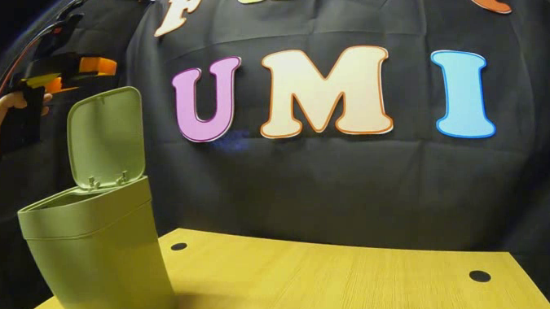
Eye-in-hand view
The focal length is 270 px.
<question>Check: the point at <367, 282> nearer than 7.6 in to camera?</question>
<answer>No</answer>
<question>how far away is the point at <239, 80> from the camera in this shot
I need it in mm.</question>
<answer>765 mm</answer>
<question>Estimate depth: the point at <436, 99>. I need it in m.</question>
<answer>0.565 m</answer>
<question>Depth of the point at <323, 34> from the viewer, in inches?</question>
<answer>26.8 in</answer>
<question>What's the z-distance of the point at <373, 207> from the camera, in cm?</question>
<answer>63.4 cm</answer>
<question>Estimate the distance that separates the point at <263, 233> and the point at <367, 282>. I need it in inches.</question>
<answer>15.0 in</answer>
